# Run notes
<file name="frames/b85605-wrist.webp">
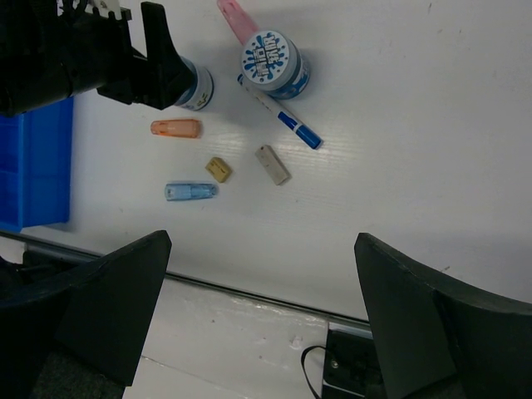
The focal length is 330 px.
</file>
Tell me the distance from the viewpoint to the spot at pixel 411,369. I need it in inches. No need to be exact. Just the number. 3
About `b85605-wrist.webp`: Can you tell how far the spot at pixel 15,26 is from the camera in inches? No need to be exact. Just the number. 8
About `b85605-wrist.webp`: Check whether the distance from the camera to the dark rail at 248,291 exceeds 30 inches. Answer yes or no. no
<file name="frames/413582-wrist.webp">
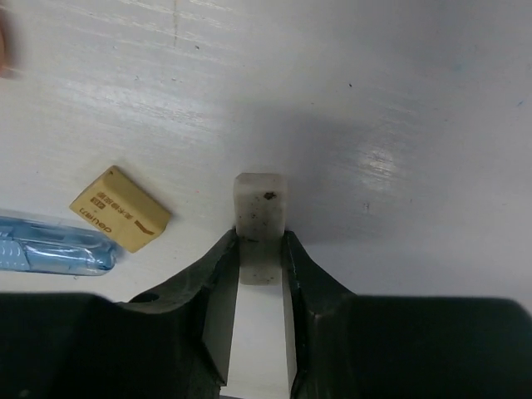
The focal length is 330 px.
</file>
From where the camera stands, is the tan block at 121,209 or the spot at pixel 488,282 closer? tan block at 121,209
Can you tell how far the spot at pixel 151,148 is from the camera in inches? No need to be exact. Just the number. 5
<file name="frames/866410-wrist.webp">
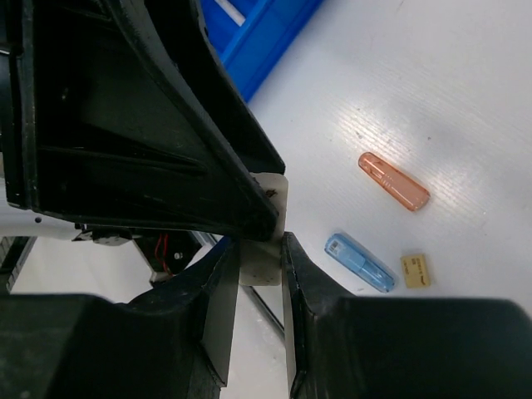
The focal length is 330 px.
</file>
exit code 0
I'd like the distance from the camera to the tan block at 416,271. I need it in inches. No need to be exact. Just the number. 13
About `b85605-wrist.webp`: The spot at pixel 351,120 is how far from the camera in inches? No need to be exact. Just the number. 15
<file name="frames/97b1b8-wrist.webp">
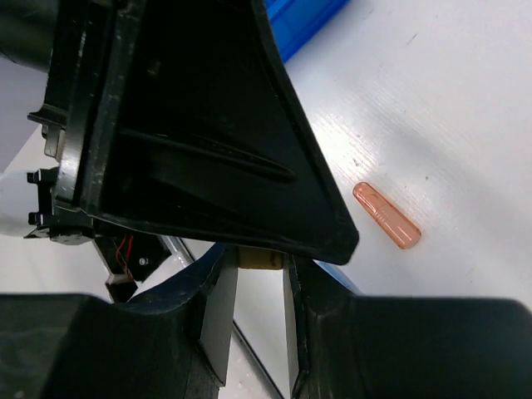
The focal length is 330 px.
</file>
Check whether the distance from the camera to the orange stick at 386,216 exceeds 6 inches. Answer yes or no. yes
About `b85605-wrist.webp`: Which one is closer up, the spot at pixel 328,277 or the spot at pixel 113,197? spot at pixel 328,277
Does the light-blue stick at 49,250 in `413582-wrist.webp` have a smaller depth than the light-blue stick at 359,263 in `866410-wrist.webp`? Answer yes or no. yes
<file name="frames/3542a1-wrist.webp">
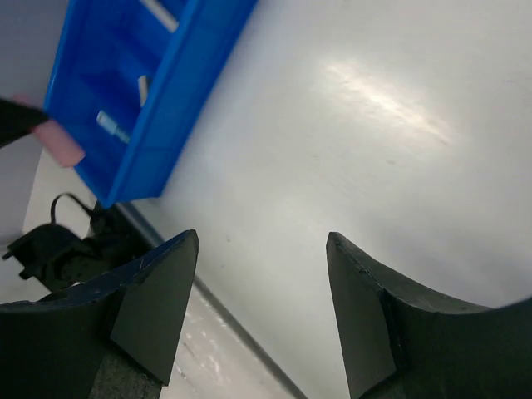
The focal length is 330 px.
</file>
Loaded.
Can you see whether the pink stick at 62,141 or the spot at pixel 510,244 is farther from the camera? pink stick at 62,141
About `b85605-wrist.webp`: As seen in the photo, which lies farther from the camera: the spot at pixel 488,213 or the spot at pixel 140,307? spot at pixel 488,213
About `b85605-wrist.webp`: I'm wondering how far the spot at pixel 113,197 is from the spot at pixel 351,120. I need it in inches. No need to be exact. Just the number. 16
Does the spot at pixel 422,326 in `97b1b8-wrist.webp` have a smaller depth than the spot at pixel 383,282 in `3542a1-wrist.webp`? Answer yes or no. yes
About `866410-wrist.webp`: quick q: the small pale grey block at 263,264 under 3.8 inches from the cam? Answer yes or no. no
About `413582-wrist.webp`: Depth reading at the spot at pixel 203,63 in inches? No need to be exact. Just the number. 4
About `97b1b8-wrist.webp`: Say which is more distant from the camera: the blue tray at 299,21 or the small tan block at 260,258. blue tray
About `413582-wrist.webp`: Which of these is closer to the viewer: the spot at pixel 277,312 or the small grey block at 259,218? small grey block at 259,218
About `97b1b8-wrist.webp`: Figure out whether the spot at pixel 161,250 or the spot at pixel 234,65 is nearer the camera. spot at pixel 234,65
